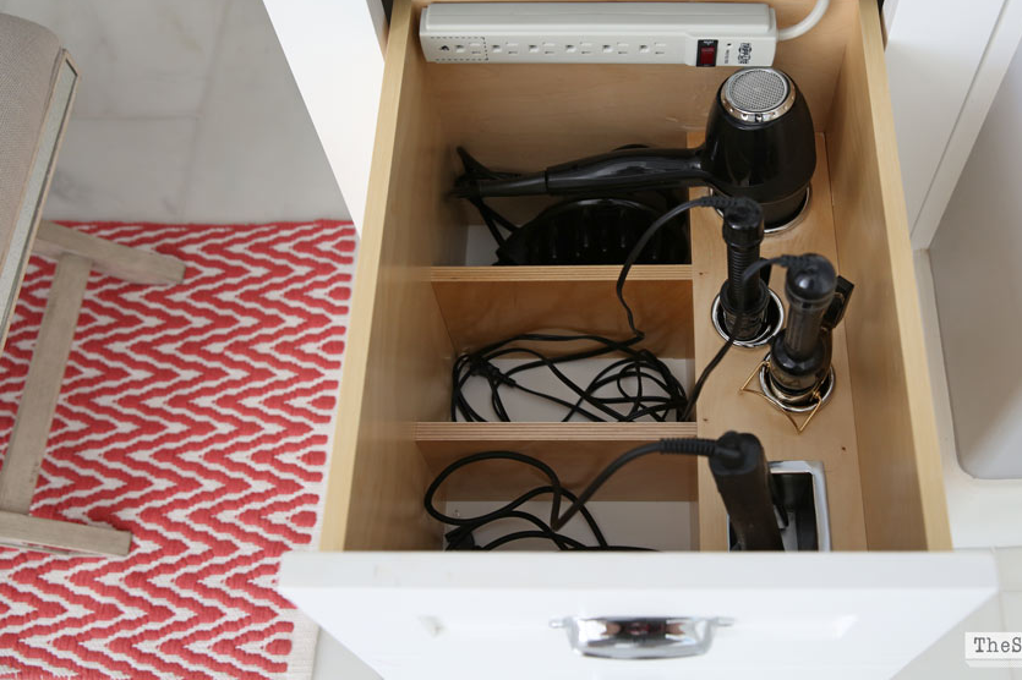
(1) Could you work out the distance between the white electrical cord @ (818, 1) and the coiled black cord @ (555, 494), in inches?
Solution: 16.3 inches.
(2) What distance is the hair tool organizer @ (663, 292) from the camera at, in inches?
Solution: 43.7 inches.
(3) If I'm looking through this camera, how far away is the white electrical cord @ (818, 1), in inches?
Solution: 41.2 inches.
